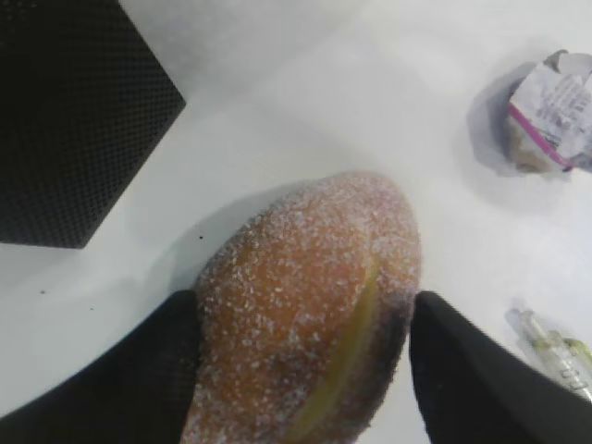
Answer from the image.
Locate a sugar-dusted bread with one point.
=> column 305, row 295
what depth is the black pen holder seen at column 66, row 121 at
(in centimetres)
=> 12.5
What's the length of the vector from point column 331, row 289 to point column 224, row 344? (in centimetres)
=> 2.8
